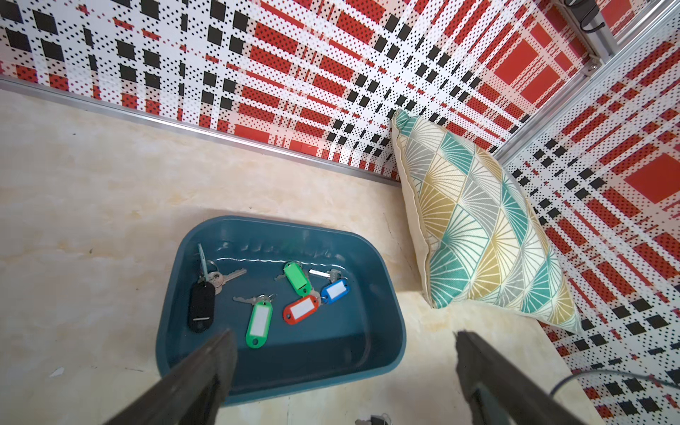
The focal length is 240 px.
**Tell me the along-axis distance from the gripper's tips to the green tag at pixel column 294, row 272. In mm, please. Format: JSON**
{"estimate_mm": 192}

**Figure out whether the green tag at pixel column 294, row 272 lies left or right of the hand. Format: JSON**
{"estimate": "left"}

